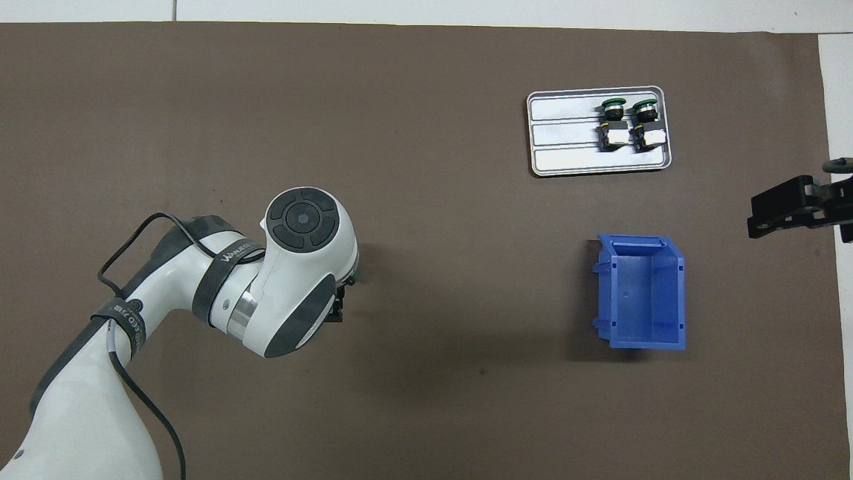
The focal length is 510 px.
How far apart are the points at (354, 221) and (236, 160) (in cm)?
23.0
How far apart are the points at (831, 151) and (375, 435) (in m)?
0.916
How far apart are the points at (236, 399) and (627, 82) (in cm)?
85.4
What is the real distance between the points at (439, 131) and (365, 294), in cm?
30.6
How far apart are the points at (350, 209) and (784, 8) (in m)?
0.838
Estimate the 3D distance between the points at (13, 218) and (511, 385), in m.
0.875
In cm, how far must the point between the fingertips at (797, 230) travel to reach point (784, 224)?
7.3
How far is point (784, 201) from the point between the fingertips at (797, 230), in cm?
10.5
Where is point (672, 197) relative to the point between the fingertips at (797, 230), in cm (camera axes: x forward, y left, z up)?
35.7, -7.2, 7.6
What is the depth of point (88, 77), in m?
0.880
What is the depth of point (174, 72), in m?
0.877
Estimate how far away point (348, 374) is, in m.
0.838
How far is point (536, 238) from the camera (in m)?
0.854
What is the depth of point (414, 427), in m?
0.830
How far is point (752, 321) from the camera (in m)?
0.844
